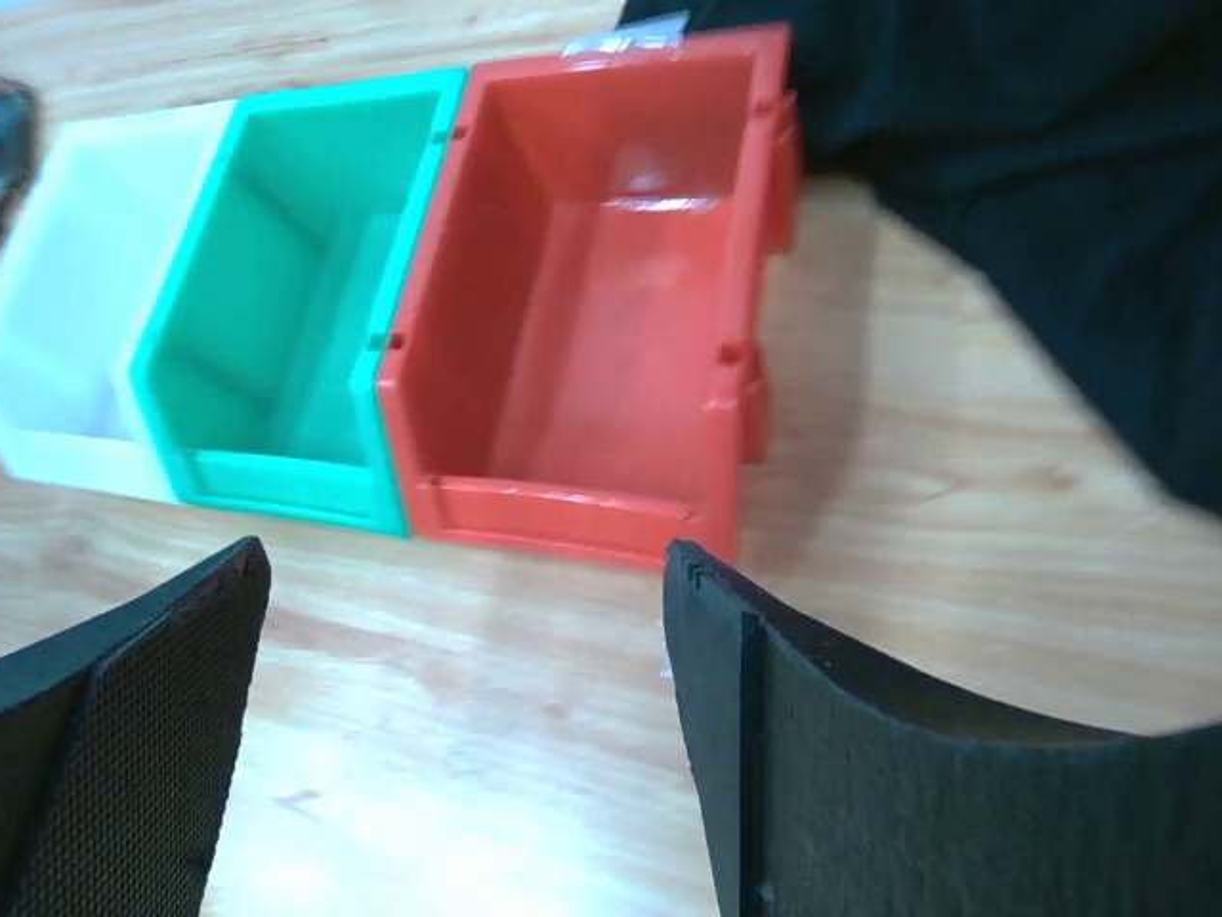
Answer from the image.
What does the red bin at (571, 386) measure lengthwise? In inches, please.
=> Around 7.0in, longest side.
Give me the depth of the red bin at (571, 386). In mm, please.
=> I'd say 340mm.
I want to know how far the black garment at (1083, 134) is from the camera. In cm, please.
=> The camera is 26.6cm from the black garment at (1083, 134).
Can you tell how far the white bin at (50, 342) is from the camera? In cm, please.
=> About 41.9cm from the camera.
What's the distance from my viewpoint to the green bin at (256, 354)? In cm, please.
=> Somewhere near 38.5cm.
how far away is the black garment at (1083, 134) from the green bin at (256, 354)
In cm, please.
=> Around 33.3cm, point to point.
